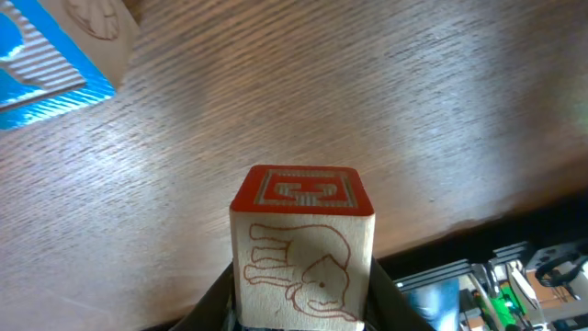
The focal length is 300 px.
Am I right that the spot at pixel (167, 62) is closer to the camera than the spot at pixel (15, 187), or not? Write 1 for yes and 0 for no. 1
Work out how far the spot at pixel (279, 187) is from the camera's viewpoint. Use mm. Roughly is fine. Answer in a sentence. The spot at pixel (279, 187) sits about 71 millimeters away.
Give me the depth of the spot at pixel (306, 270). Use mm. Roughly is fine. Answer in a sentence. I'd say 64 millimeters.
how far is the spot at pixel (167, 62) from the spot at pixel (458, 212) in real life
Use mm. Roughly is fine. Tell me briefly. Around 214 millimeters, point to point.
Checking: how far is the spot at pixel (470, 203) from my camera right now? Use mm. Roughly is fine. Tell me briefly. 208 millimeters.
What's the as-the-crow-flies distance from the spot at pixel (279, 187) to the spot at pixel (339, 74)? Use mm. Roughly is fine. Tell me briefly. Around 56 millimeters, point to point.
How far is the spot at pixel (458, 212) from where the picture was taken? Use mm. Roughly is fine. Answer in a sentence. The depth is 218 millimeters.
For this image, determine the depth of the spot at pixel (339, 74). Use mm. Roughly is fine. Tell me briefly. Roughly 107 millimeters from the viewpoint.
